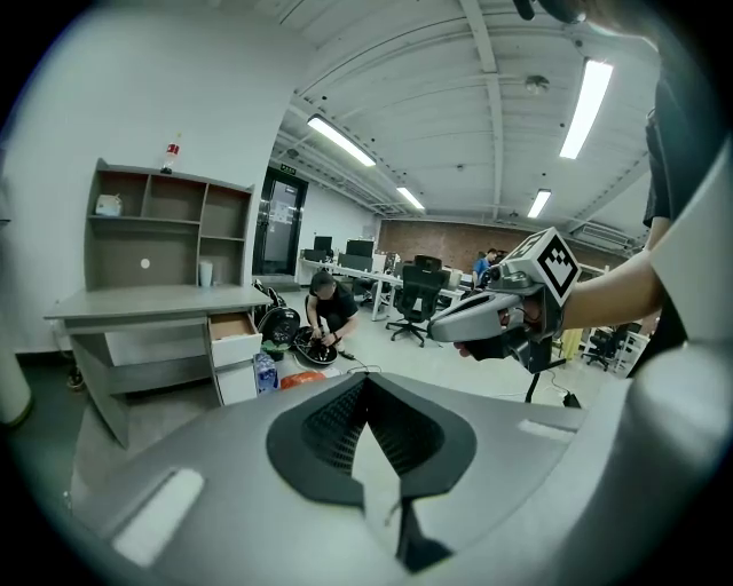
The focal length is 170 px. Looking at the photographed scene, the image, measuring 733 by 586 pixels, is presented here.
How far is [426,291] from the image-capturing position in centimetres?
202.6

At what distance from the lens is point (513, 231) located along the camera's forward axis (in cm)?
375.2

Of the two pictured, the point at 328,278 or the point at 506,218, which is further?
the point at 506,218

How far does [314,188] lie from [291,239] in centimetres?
149.6

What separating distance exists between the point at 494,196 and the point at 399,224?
3.157 metres

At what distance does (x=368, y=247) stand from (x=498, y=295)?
114.22 inches

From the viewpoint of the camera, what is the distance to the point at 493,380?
4.772 feet

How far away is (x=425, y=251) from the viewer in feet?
16.949

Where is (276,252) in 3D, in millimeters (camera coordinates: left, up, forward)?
(2111, 893, 3801)

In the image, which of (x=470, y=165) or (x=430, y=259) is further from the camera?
(x=470, y=165)

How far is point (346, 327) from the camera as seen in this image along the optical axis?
1.521 m

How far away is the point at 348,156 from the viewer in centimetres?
284.6

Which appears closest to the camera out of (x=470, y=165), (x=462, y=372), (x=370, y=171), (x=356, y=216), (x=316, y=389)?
(x=316, y=389)

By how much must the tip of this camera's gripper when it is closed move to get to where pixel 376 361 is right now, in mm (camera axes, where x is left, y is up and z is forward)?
(-103, -675, 1566)

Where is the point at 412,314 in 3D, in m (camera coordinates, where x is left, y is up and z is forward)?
(-0.594, -0.306, 2.094)

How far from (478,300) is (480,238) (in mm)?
5340

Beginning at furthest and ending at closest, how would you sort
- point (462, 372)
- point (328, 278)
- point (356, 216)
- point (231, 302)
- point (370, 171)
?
1. point (356, 216)
2. point (370, 171)
3. point (462, 372)
4. point (328, 278)
5. point (231, 302)

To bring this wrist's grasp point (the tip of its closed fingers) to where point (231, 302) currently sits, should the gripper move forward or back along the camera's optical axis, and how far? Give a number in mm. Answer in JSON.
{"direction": "forward", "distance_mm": 530}

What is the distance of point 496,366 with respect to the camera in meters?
1.714

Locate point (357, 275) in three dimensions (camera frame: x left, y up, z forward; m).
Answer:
(0.126, 0.249, 2.932)

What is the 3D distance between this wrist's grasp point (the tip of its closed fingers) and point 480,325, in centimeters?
12.4

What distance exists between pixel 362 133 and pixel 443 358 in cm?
342.5

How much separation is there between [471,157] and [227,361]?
3.683 m

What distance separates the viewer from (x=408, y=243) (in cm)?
549.8

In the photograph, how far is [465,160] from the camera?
2246 mm

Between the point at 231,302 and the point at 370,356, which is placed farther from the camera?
the point at 370,356

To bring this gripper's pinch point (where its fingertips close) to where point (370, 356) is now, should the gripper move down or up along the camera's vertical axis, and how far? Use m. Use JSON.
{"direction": "down", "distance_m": 0.652}
